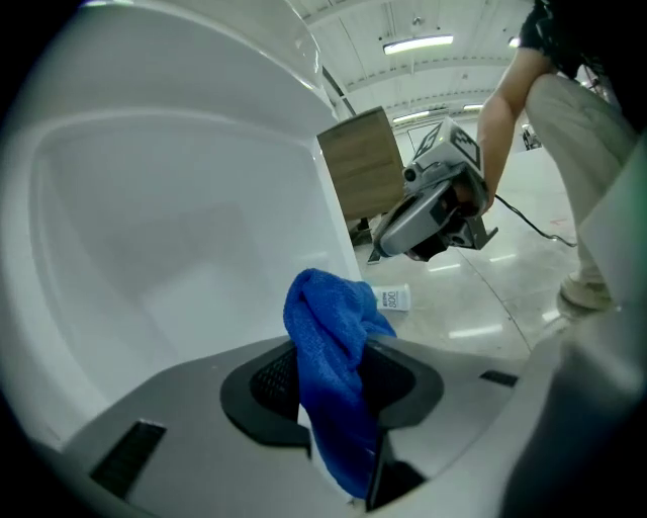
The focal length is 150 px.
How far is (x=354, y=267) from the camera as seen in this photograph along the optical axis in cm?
22.6

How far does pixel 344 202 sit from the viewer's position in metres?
0.884

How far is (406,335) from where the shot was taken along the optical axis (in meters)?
0.281

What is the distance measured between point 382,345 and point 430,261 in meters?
0.573

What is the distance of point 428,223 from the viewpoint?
0.126 m

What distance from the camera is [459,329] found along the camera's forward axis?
9.13 inches

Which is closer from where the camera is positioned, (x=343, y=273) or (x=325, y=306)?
(x=325, y=306)

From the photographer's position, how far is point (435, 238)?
16.5 centimetres

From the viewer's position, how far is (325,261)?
0.224 m

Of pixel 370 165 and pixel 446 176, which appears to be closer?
pixel 446 176

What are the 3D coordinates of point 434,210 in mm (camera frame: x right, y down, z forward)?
(104, -45, 124)

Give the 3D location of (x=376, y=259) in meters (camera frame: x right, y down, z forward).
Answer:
(0.250, 0.008, 0.721)

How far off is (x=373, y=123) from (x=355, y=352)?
0.965 m

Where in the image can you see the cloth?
(326,355)

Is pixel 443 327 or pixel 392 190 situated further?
pixel 392 190

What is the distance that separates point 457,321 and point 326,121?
0.427 m

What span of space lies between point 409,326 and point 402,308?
0.052 meters

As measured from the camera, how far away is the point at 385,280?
520 millimetres
